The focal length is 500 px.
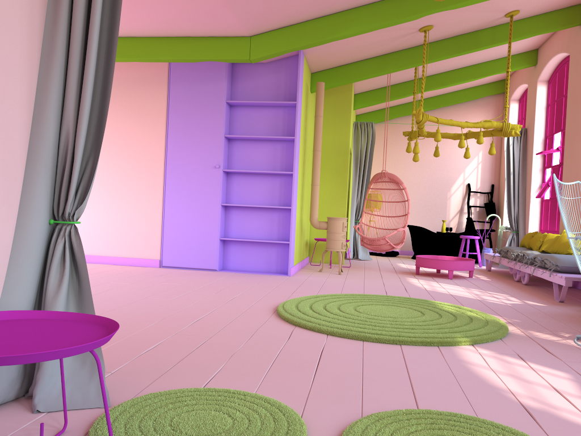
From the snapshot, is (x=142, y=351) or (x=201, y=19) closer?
(x=142, y=351)

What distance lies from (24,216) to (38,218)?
0.06 m

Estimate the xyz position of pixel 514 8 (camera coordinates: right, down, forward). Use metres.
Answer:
(3.10, -2.97, 6.96)

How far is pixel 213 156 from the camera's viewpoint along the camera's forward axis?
6.89 meters

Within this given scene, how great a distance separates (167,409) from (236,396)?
32cm

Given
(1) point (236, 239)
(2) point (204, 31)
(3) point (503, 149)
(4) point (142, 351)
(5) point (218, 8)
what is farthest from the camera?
(3) point (503, 149)

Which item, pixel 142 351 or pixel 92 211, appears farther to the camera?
pixel 92 211

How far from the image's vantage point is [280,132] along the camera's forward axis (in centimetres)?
701

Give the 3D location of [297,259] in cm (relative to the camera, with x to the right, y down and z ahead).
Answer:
(11, 52, 746)

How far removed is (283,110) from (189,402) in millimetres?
5416

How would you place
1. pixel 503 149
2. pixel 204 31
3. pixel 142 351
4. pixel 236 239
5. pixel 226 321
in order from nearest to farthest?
pixel 142 351
pixel 226 321
pixel 204 31
pixel 236 239
pixel 503 149

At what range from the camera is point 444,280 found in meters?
7.17

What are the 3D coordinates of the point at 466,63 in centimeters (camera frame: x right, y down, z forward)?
(325, -296, 932)

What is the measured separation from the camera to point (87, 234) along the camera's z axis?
720 centimetres

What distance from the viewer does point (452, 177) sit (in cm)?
1171

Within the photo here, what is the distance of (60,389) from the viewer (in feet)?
6.97

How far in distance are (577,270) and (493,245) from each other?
5.89 m

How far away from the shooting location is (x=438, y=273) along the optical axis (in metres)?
8.08

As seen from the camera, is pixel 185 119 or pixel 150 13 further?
pixel 185 119

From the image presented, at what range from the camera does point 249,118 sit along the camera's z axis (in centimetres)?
707

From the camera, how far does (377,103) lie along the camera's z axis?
9.83 m

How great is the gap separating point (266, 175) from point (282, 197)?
0.38 metres

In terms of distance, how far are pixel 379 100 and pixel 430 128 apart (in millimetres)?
2537
